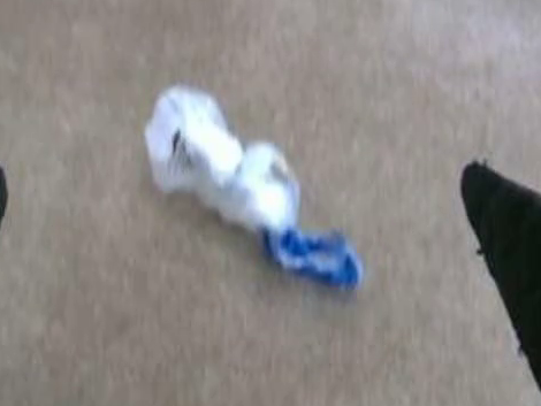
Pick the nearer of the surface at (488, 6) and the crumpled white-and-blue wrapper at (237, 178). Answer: crumpled white-and-blue wrapper at (237, 178)
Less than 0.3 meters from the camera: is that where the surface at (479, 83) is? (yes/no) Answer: No
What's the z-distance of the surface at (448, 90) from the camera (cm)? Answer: 62.7
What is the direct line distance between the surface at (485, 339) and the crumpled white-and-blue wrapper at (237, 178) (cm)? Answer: 22.3
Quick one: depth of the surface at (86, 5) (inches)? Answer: 22.2
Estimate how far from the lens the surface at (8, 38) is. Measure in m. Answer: 0.516
